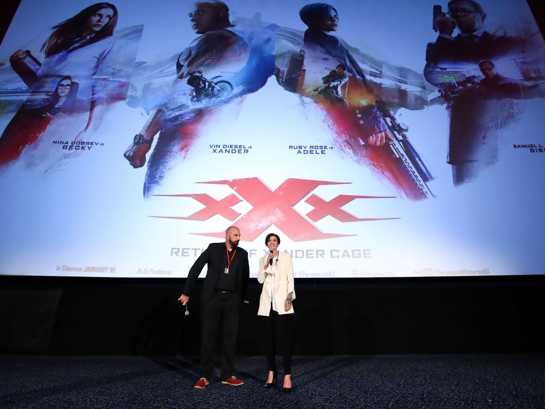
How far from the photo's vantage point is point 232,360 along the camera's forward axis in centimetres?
217

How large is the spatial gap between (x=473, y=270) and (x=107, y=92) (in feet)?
13.8

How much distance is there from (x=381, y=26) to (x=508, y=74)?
5.11ft

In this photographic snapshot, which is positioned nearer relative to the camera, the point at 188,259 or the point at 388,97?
the point at 188,259

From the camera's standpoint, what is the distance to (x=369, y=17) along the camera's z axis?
4094mm

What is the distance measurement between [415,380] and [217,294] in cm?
145

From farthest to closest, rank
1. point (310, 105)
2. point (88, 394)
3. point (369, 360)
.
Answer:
1. point (310, 105)
2. point (369, 360)
3. point (88, 394)

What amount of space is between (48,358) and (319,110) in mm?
3659

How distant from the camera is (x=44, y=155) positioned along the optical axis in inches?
134

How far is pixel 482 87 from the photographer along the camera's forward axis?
3.61 metres

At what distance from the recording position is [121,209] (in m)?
3.17

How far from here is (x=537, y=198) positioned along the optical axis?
3.14 metres

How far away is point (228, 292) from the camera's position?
2.29 metres

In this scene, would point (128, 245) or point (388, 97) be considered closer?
point (128, 245)

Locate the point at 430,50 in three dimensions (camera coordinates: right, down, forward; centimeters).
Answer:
(187, -182, 384)

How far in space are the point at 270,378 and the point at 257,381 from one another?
0.20m

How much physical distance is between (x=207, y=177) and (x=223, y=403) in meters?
2.09

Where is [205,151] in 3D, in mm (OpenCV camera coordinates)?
(-704, -552, 3386)

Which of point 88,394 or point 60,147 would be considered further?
point 60,147

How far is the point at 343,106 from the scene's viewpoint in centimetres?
353

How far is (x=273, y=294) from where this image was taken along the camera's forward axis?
7.11 ft

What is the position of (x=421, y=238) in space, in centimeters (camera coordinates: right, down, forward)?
(139, 32, 303)

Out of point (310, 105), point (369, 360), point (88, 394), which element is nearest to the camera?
point (88, 394)
